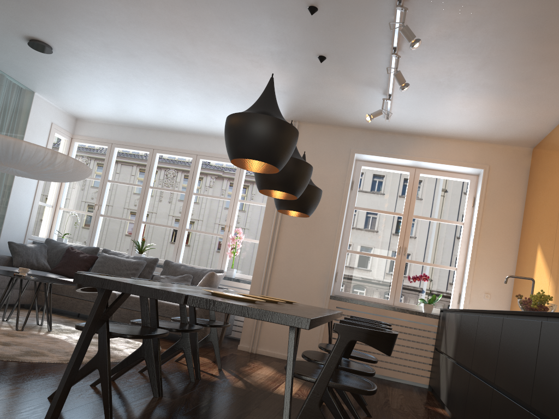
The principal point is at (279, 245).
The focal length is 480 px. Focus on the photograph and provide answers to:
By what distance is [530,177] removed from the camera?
5.21 m

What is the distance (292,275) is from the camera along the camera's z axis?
221 inches

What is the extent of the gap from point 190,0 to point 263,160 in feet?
6.20

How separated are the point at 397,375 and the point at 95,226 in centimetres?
477

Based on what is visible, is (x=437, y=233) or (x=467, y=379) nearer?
(x=467, y=379)

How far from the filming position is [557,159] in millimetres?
4454

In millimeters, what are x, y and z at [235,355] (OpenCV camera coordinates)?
(-468, 1160, 5078)

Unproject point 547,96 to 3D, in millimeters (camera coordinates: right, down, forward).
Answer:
(2271, -1266, 4087)

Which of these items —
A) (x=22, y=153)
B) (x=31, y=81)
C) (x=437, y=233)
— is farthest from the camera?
(x=437, y=233)

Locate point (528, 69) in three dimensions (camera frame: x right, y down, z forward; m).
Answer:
(1.92, -1.36, 3.72)

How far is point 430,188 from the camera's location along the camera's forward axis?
55124mm

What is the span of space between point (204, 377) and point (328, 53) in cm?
283

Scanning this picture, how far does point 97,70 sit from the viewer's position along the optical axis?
5.36 metres

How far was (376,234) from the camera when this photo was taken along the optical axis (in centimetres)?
5606

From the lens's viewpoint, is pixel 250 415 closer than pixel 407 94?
Yes

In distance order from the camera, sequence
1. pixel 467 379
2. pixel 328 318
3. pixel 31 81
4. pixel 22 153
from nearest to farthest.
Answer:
pixel 328 318 < pixel 467 379 < pixel 22 153 < pixel 31 81

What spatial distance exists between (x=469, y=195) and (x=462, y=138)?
663mm

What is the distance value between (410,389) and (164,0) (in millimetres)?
4261

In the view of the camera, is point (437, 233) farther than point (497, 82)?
Yes

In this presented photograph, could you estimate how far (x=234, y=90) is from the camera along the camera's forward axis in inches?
205

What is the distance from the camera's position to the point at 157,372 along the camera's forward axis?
2.97 m

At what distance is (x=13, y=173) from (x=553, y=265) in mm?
5266

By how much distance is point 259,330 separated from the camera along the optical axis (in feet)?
18.2
